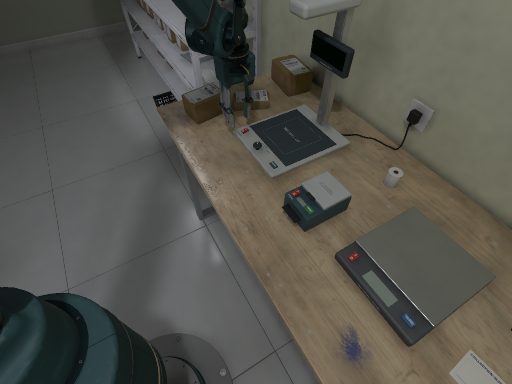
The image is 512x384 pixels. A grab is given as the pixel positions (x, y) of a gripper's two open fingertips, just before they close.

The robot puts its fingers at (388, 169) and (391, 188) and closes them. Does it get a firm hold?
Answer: Yes

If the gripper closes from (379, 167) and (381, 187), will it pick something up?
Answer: No

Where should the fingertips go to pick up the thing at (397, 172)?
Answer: [[382, 174], [402, 183]]

